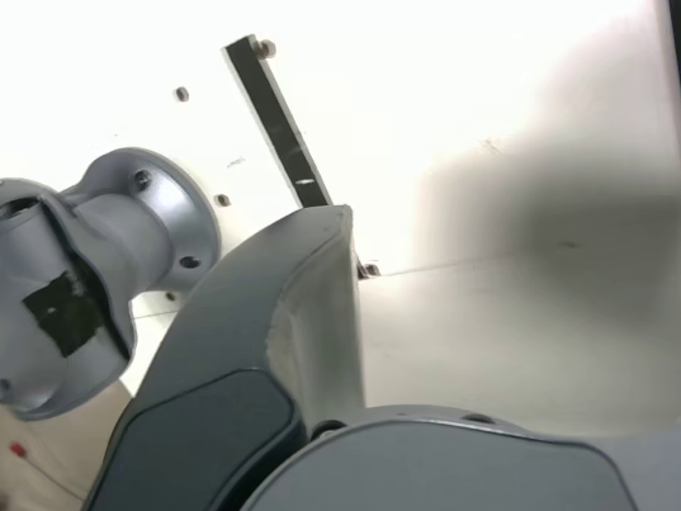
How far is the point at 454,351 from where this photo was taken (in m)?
0.306

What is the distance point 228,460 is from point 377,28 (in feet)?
0.692

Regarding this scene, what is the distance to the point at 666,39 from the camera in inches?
7.40

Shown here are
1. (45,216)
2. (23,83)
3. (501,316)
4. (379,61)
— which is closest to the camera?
(379,61)

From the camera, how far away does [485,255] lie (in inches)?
10.41

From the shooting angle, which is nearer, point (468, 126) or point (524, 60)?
point (524, 60)

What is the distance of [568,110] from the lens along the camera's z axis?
214 millimetres

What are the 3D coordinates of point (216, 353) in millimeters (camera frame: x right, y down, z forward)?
(-19, 15, 77)

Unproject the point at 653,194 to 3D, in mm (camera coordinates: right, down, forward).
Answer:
(140, -27, 218)

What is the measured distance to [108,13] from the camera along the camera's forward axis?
0.900 ft

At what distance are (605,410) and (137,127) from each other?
330 mm

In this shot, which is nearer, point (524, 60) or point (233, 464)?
point (233, 464)

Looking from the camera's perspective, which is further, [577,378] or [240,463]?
[577,378]

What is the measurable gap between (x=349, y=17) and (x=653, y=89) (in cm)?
13.4

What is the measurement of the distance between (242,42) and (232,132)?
0.050m

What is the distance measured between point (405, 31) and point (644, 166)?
0.122m

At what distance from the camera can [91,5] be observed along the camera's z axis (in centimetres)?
27.6

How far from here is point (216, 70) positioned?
268 millimetres

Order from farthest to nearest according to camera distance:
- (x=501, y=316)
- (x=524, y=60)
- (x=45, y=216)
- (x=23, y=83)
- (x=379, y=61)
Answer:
(x=23, y=83) → (x=501, y=316) → (x=45, y=216) → (x=379, y=61) → (x=524, y=60)

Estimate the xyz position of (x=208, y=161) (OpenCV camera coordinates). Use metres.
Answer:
(-0.080, -0.057, 0.301)

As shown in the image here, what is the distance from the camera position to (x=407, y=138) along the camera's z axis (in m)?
0.247

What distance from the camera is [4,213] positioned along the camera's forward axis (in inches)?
9.75

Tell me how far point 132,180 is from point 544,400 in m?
0.290
